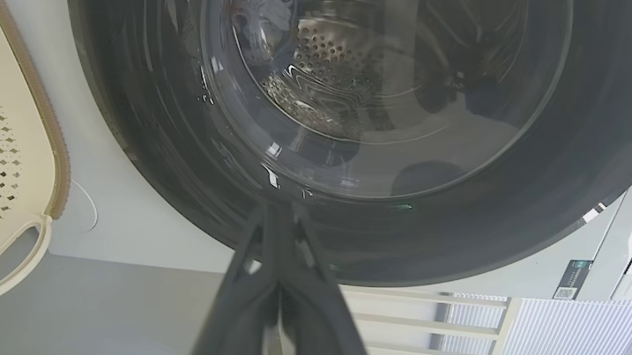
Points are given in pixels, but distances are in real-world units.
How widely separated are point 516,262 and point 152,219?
0.393 meters

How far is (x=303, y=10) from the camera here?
358 mm

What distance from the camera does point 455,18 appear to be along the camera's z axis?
348 mm

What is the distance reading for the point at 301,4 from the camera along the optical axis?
13.99 inches

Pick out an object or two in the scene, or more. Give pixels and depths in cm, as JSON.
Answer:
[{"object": "perforated drum", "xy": [335, 51], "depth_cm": 38.0}]

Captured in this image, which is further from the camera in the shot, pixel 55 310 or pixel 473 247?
pixel 55 310

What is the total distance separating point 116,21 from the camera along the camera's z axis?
0.312m

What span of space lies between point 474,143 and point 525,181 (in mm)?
52

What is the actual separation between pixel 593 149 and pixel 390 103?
16.5 centimetres

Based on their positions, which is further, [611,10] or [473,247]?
[473,247]

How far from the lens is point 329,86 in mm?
400

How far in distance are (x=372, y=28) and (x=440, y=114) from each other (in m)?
0.100

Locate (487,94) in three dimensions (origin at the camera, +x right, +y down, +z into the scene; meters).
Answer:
(0.146, -0.071, 0.373)

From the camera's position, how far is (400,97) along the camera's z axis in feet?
1.296

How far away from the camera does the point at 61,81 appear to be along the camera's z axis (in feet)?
1.290

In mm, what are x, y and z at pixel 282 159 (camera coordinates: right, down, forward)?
(-33, -17, 428)

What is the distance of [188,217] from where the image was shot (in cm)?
41.1
